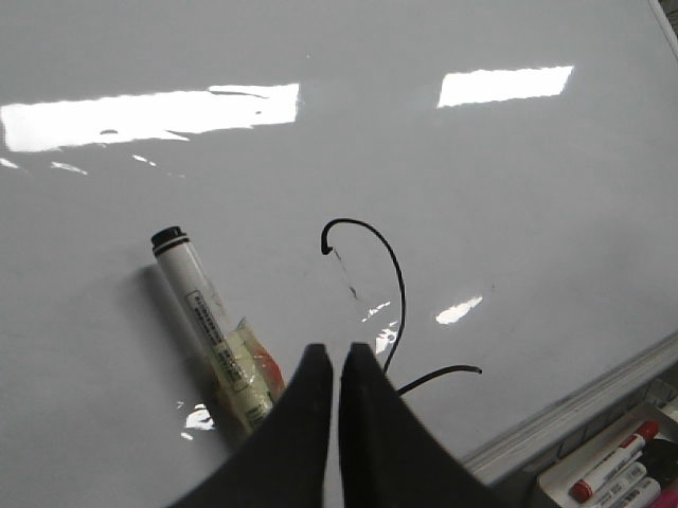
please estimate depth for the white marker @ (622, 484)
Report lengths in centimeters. The depth is 46.3 cm.
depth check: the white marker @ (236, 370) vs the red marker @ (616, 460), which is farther The red marker, I'd say.
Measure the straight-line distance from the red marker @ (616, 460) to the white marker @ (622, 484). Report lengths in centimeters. That's roughly 2.6 cm.
